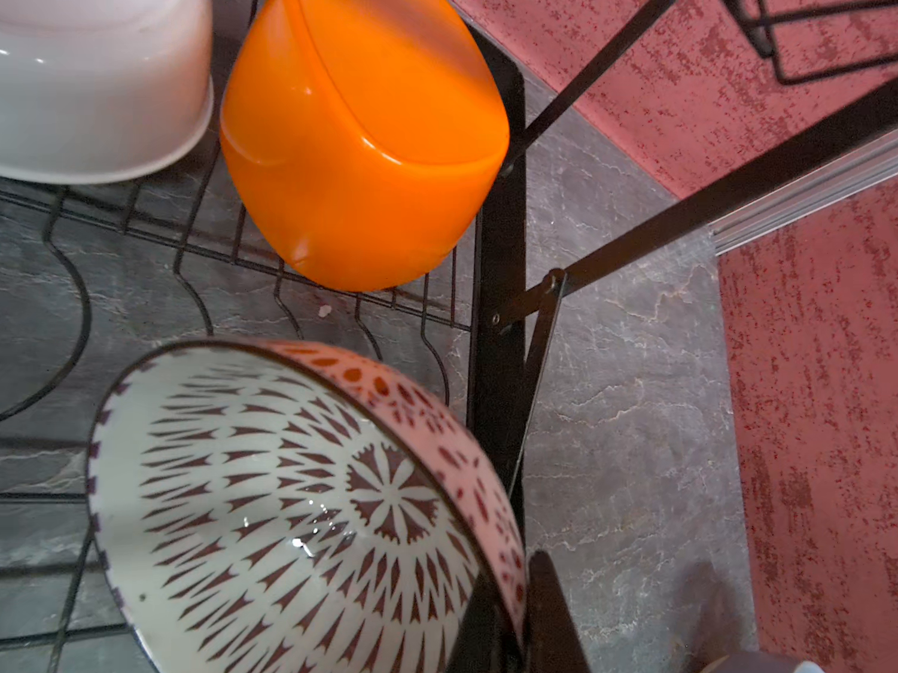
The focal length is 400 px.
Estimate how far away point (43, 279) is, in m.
0.147
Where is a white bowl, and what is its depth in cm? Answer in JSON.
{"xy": [75, 83], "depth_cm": 11.7}
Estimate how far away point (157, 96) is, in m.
0.135
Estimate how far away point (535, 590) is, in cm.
7.8
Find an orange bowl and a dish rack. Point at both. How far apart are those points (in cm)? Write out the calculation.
Orange bowl: at (366, 121), depth ≈ 13.6 cm
Dish rack: at (474, 302), depth ≈ 24.2 cm
Offset across the image ≈ 5.4 cm
Depth offset = 24.2 - 13.6 = 10.6 cm
Total distance = √(offset across the image² + depth offset²) = √(5.4² + 10.6²) = 11.9 cm
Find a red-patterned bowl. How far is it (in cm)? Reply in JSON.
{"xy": [302, 512], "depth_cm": 13.3}
